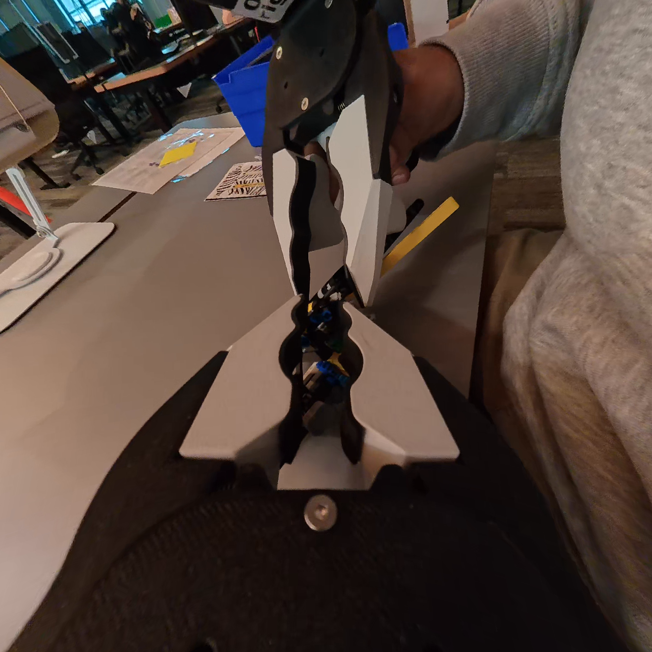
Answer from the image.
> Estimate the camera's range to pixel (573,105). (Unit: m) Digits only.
0.137
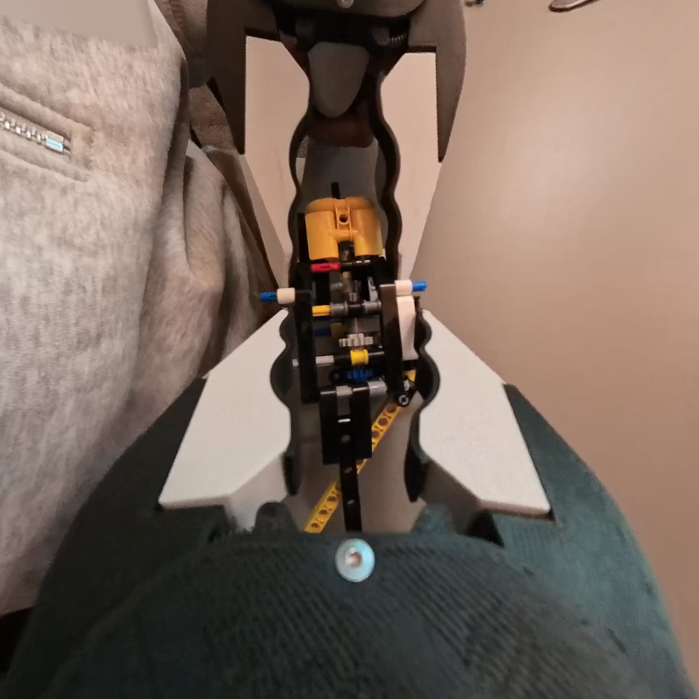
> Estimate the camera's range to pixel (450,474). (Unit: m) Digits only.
0.067
